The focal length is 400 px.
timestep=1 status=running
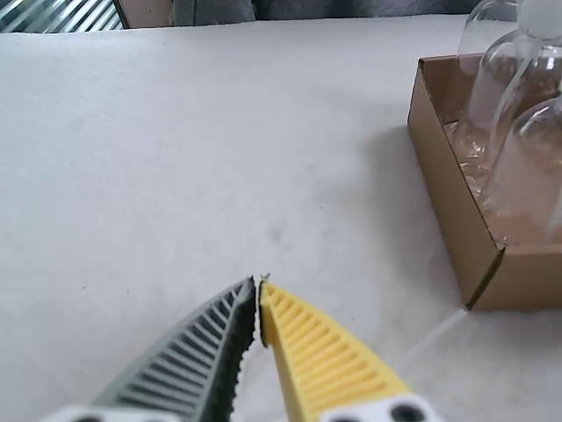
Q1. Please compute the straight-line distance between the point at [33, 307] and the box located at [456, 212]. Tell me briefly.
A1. It comes to 29.1 cm.

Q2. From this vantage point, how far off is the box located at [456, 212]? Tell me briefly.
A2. It's roughly 25.6 cm from the lens.

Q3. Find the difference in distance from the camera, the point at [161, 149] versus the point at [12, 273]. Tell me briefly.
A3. I'd say 8.2 cm.

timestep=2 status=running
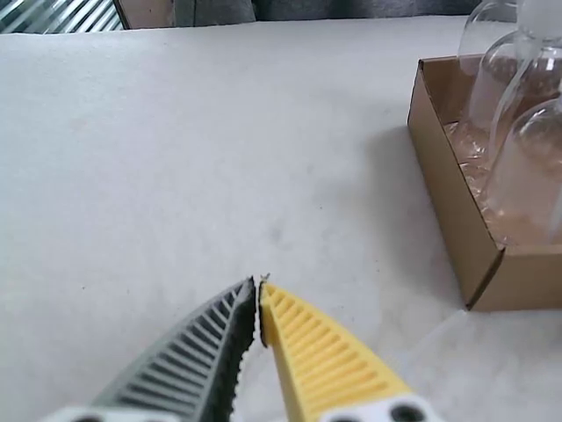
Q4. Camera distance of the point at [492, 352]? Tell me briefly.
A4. Somewhere near 23.3 cm.

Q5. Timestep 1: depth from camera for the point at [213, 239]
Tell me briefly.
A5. The point at [213, 239] sits about 29.9 cm away.

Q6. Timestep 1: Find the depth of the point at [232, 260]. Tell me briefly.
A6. I'd estimate 28.6 cm.

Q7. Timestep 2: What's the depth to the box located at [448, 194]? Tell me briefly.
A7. Looks like 27.1 cm.

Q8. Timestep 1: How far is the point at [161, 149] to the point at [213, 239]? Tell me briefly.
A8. I'd say 12.5 cm.

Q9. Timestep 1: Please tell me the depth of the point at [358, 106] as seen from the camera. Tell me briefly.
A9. Roughly 39.6 cm from the viewpoint.

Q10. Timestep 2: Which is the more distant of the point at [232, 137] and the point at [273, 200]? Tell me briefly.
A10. The point at [232, 137], it's more distant.

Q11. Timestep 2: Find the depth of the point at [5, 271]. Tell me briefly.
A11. Roughly 29.4 cm.

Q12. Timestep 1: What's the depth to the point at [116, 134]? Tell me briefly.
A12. The point at [116, 134] sits about 39.3 cm away.

